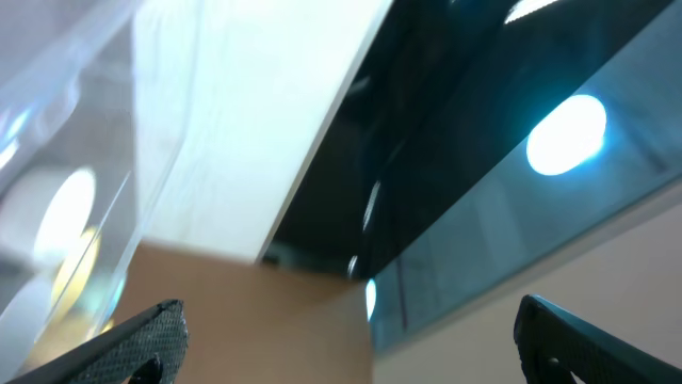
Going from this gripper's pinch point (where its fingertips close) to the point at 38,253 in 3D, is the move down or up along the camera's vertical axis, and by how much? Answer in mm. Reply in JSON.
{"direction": "down", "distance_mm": 31}

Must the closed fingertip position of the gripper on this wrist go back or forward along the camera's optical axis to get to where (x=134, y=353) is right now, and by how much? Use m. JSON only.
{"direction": "back", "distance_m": 0.022}

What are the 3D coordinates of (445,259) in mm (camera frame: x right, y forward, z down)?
(685, 2312, 448)

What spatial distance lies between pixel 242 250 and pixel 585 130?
5.084 ft

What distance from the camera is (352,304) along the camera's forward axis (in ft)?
3.852

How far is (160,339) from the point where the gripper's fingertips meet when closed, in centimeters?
4.5

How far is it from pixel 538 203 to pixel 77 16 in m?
1.832

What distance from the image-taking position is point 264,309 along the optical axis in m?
1.042

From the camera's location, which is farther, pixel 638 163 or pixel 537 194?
pixel 537 194

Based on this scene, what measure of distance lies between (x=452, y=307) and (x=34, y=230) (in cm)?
161.5

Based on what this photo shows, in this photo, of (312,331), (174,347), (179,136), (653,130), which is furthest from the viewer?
(653,130)

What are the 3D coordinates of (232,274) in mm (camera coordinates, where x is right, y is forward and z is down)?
(-341, 1066, 253)

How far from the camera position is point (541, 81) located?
71.3cm

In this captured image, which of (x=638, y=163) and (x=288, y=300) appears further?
(x=638, y=163)

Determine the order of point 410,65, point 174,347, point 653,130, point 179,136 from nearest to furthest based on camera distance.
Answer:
point 174,347, point 410,65, point 179,136, point 653,130

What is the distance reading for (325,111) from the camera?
0.679 meters

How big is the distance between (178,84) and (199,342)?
2.204ft

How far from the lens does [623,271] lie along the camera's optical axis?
1.025 metres

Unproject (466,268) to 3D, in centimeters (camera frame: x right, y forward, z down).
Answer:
(75.2, 211.5, 46.3)

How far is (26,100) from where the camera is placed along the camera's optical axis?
32.7 centimetres

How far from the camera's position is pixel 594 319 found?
112.3 centimetres

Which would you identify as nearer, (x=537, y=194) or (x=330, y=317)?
(x=330, y=317)

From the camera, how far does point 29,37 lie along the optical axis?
311mm

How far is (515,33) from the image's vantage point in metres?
0.633

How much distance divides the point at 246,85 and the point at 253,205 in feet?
1.164

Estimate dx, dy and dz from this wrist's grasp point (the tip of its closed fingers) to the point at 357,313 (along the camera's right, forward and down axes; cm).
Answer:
(4.8, 106.7, 37.1)

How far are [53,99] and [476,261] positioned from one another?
6.719ft
